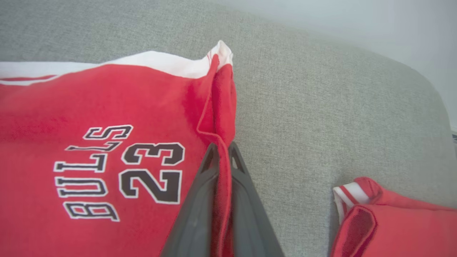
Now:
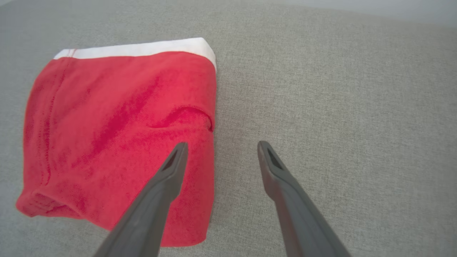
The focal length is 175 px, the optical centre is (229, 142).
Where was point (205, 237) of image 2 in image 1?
out of view
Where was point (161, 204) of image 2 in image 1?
on the gripper
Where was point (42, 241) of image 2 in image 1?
out of view
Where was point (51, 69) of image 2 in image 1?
out of view
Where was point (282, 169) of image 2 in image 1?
on the gripper
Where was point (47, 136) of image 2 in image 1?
out of view
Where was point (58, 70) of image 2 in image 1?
out of view
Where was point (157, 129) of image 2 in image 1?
moved
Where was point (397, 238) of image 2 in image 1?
out of view
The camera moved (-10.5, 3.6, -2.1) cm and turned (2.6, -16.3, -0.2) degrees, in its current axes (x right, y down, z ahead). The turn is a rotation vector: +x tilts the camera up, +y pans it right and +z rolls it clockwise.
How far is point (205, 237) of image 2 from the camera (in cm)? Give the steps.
Same point in image 1: out of view, so can't triangulate
Estimated depth ≈ 14.8 cm
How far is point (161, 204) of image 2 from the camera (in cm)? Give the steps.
Same point in image 1: it moves with the camera, so can't triangulate
Estimated depth ≈ 7.0 cm
